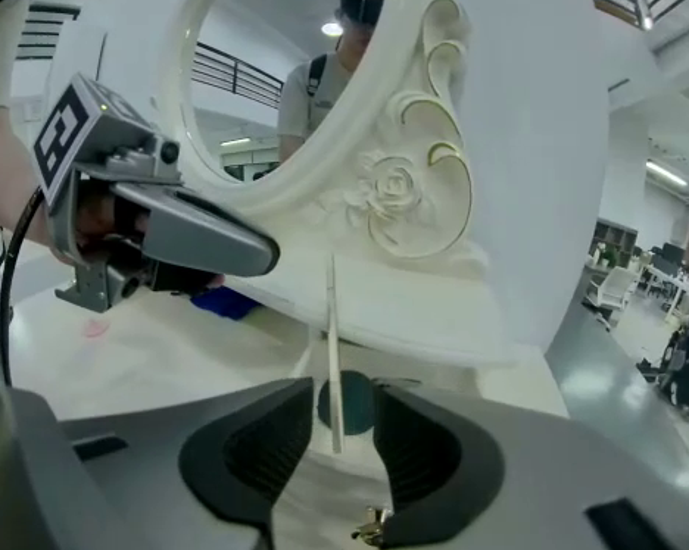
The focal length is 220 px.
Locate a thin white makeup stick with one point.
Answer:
(333, 341)

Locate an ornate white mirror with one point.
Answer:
[296, 59]

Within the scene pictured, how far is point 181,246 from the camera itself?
0.11 metres

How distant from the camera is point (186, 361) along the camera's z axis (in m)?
0.22

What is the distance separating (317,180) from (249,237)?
17.4 centimetres

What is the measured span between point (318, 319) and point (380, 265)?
131 mm

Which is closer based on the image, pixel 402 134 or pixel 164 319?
pixel 402 134

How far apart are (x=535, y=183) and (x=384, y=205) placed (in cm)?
18.4

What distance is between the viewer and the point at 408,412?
78 mm

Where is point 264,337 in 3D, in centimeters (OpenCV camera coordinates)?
(-10.5, 8.2, 27.5)

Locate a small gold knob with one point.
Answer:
(370,530)

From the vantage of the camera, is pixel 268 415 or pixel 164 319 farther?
pixel 164 319

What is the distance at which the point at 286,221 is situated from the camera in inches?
12.38

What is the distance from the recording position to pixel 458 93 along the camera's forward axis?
181 mm

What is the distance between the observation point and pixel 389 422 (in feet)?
0.30

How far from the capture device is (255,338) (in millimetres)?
271

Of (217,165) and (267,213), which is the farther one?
(217,165)

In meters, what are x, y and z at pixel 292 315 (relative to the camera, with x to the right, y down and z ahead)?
(-0.045, 0.035, 0.189)

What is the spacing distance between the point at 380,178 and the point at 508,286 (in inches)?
8.43

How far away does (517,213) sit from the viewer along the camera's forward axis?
0.718 ft
